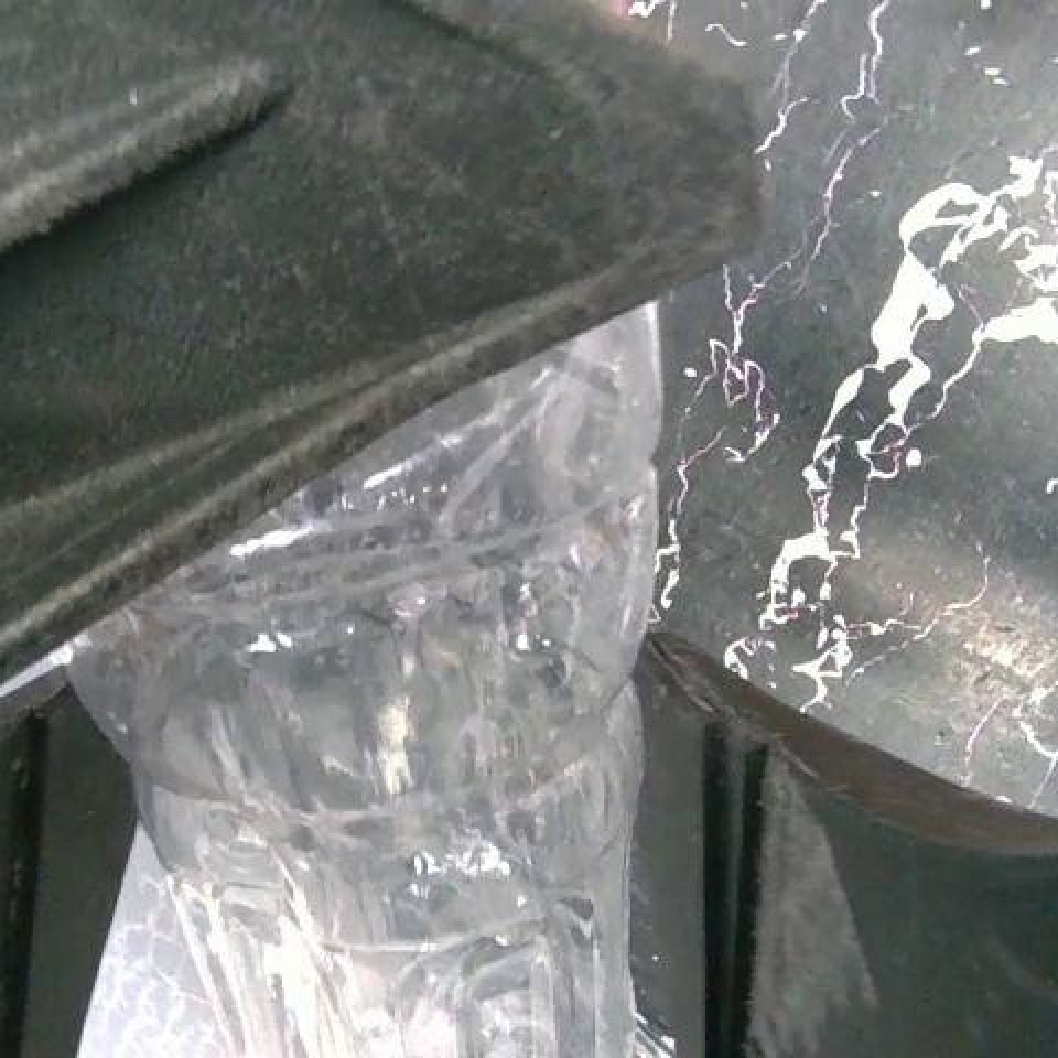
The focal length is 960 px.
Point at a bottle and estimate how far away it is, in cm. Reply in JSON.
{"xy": [360, 695], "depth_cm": 12.1}
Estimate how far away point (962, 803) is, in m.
0.080
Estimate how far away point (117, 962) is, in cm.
56.0
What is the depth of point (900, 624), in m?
0.280
